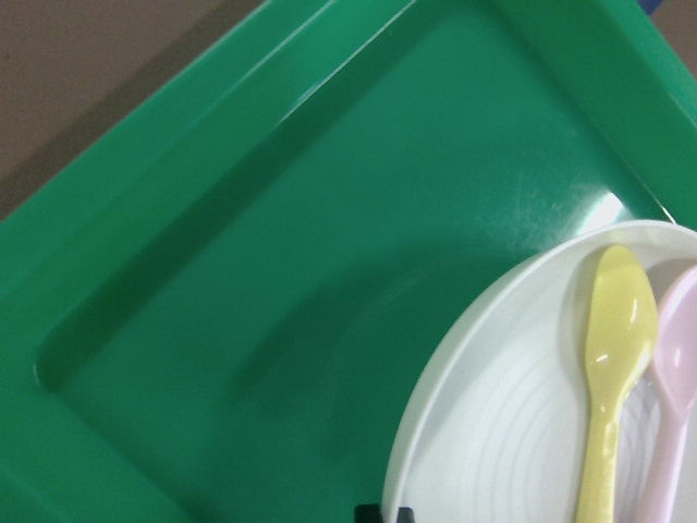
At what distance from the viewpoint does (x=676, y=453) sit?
0.19m

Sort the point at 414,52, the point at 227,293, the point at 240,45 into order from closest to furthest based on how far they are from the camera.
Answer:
the point at 240,45, the point at 227,293, the point at 414,52

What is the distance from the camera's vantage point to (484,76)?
0.658ft

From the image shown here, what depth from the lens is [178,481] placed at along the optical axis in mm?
161

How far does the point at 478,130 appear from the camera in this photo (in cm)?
19.8

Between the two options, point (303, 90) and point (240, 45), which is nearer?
point (240, 45)

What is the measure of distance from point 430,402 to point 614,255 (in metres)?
0.09

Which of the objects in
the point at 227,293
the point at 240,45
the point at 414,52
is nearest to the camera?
the point at 240,45

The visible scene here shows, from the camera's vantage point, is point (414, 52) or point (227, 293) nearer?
point (227, 293)

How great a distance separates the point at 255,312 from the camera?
0.562ft

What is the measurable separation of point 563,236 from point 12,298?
0.627ft

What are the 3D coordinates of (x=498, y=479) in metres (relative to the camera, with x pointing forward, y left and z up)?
(0.170, -0.050, -0.073)

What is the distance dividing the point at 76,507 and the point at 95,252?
69 mm

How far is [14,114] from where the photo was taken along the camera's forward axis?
157mm

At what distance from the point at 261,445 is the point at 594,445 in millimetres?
117

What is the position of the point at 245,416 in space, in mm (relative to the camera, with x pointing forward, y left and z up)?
(168, 34, -51)

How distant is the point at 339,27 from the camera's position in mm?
171

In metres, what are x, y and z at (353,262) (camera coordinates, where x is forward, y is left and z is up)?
(0.182, -0.002, 0.001)

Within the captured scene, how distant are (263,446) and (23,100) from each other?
0.441 feet

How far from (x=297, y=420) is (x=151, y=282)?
2.63 inches

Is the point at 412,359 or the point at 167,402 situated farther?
the point at 412,359

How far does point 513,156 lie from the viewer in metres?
0.20

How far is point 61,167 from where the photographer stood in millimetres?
159
